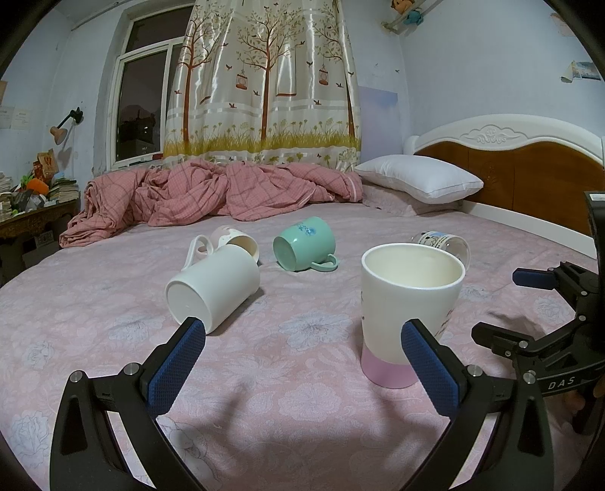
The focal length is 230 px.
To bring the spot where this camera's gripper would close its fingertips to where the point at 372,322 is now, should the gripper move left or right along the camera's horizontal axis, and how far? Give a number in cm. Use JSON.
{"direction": "right", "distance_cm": 5.0}

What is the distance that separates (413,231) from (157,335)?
2.334 feet

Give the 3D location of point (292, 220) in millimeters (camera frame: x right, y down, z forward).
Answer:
(-28, -121, 859)

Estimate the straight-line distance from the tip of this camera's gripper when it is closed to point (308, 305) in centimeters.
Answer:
18.3

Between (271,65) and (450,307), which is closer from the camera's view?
(450,307)

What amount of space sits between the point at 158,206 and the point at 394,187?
3.687 feet

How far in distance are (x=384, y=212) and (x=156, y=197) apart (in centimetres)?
106.1

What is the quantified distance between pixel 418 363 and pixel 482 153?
1272mm

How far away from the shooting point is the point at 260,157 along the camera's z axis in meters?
1.260

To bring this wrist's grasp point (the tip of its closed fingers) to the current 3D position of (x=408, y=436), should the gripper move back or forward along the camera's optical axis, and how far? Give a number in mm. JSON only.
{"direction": "back", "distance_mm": 19}

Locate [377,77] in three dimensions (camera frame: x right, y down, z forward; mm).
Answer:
(560, -1262, 1256)

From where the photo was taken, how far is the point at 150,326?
23.9 cm

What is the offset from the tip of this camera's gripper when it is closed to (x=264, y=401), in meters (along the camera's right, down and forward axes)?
(-0.028, 0.083, 0.024)

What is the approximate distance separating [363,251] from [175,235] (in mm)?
607

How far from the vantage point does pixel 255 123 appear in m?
1.213

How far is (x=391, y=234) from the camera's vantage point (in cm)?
63.7

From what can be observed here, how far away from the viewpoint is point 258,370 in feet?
0.627

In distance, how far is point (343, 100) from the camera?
117.2cm

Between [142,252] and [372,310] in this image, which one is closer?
[372,310]

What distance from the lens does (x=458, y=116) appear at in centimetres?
95.8

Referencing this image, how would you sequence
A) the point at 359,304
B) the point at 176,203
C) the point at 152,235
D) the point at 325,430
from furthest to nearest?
the point at 176,203 → the point at 152,235 → the point at 359,304 → the point at 325,430

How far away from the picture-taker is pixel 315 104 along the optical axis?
1.142 m

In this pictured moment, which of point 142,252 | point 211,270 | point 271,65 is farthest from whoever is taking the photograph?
point 271,65

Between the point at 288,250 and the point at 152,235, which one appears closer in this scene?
the point at 288,250

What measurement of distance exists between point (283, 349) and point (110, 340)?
8.62 inches

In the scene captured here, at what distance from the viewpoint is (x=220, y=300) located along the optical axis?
0.241m

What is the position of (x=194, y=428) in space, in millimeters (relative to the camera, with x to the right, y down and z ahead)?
(-77, 128, 119)
